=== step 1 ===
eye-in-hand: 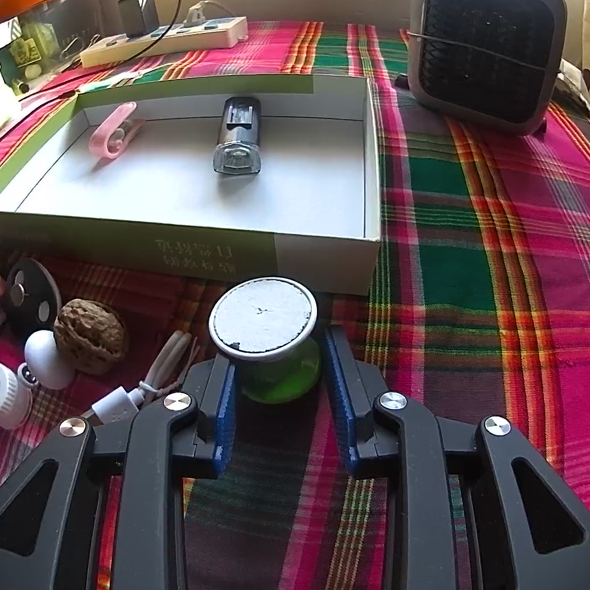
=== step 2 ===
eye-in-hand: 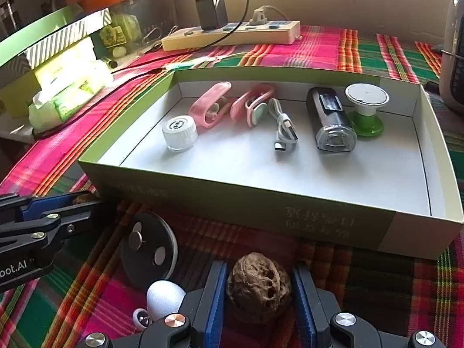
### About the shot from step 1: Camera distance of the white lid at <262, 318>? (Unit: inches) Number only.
4.1

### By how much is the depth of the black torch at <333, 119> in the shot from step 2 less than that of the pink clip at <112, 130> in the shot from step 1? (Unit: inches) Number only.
1.6

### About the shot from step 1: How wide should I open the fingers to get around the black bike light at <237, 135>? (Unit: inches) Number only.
1.0

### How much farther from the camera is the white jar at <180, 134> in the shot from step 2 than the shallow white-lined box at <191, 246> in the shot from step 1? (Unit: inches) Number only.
2.3

